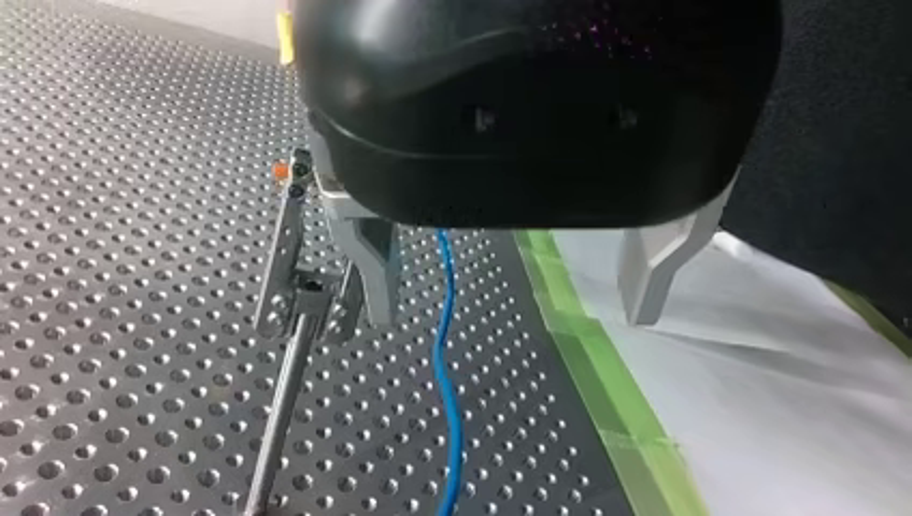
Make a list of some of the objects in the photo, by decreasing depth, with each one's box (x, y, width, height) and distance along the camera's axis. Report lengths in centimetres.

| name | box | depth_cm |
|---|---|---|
| green tape | [826, 282, 86, 75] | 72.0 |
| white paper sheet | [555, 232, 357, 284] | 49.4 |
| green tape | [516, 232, 192, 284] | 38.1 |

